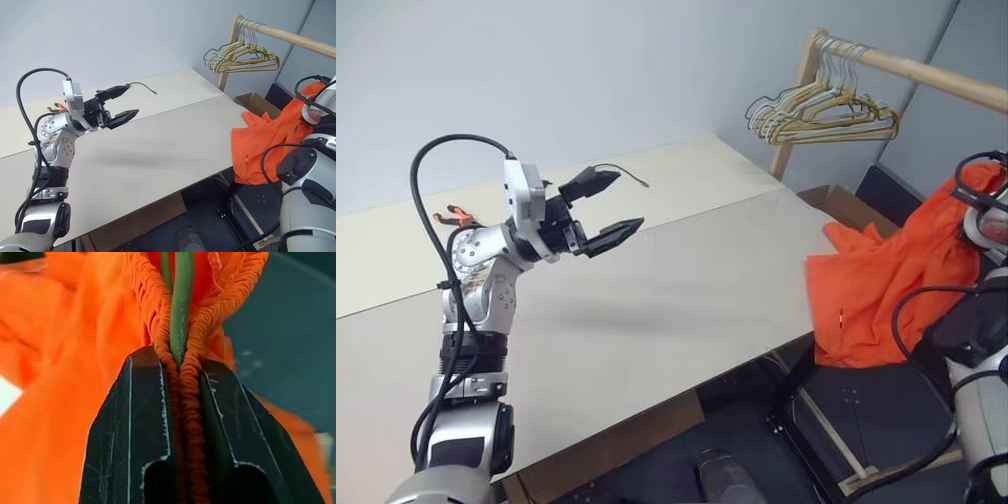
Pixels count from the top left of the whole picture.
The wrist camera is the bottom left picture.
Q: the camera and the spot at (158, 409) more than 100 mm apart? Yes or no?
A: no
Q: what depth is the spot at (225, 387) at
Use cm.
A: approximately 7.3 cm
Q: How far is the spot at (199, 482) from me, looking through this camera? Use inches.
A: approximately 2.7 in
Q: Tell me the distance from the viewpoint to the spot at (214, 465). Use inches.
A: approximately 2.7 in
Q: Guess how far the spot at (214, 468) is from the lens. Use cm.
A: approximately 6.7 cm
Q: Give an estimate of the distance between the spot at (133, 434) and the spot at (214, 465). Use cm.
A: approximately 1.6 cm
